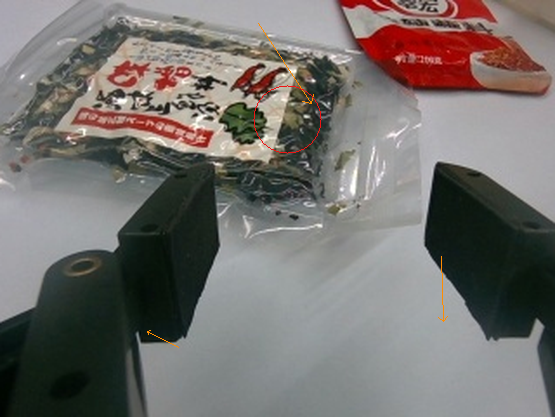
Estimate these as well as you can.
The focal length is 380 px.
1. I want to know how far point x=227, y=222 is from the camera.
About 18.8 centimetres.
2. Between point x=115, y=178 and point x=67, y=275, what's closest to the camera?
Point x=67, y=275.
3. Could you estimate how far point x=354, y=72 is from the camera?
About 26.0 centimetres.
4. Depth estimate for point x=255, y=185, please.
About 18.5 centimetres.
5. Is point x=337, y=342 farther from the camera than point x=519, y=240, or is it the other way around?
Point x=337, y=342.
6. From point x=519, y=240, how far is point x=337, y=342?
About 10.3 centimetres.
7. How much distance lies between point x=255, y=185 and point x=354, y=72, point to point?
About 13.0 centimetres.
